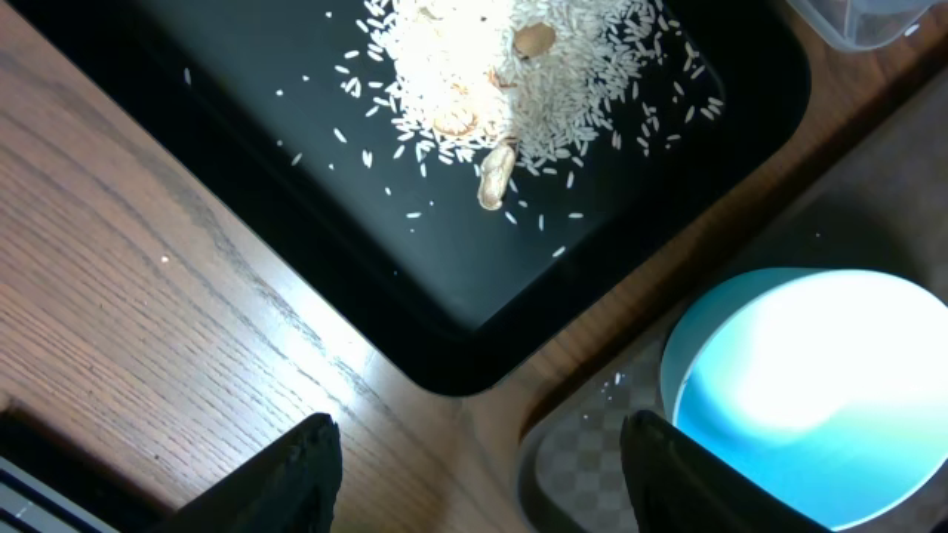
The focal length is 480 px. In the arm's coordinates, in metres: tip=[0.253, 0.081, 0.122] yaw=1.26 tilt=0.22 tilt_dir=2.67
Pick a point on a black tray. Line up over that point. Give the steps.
Black tray: at (455, 293)
Going straight down, the gripper lands at: (466, 272)
Offset right in the picture ≈ -0.005 m
Offset up in the picture ≈ -0.010 m
Picture right, in the arm's axes = (cos(yaw), sin(yaw)) = (cos(1.26), sin(1.26)) = (0.306, 0.952)
Picture up, in the arm's axes = (-sin(yaw), cos(yaw)) = (-0.952, 0.306)
Move = offset right × picture right + offset up × picture up = -0.005 × (0.306, 0.952) + (-0.010) × (-0.952, 0.306) = (0.008, -0.008) m
Target = tip + move = (0.253, 0.081) + (0.008, -0.008) = (0.261, 0.073) m
Distance to move = √(0.008² + (-0.008)²) = 0.011 m
Lined up before the move (within 0.02 m)? 0.011 < 0.02, so yes
